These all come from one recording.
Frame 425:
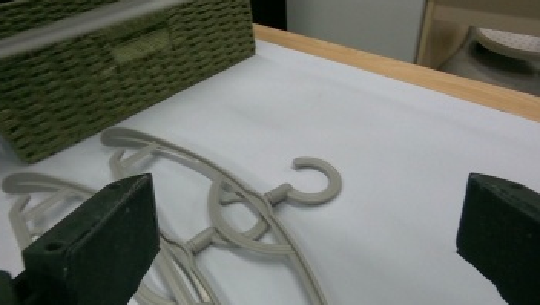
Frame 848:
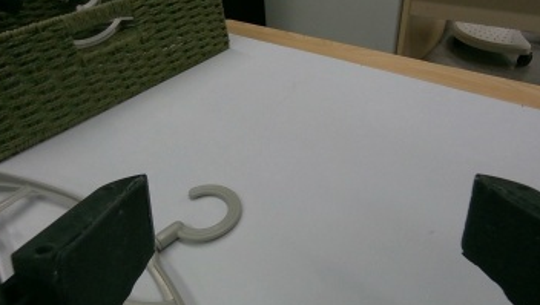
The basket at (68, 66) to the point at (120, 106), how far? 7.7 cm
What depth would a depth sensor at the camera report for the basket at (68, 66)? 40.2 cm
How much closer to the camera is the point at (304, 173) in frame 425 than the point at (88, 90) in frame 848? 8.5 cm
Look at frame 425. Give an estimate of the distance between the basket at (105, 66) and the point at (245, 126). 18.8 cm
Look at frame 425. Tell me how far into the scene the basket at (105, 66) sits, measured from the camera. 41.8 cm
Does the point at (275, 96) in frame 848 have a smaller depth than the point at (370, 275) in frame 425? no
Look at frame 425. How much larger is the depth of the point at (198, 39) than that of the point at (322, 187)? 16.8 cm
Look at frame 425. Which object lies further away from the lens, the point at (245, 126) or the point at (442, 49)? the point at (442, 49)
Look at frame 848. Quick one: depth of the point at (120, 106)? 45.8 cm
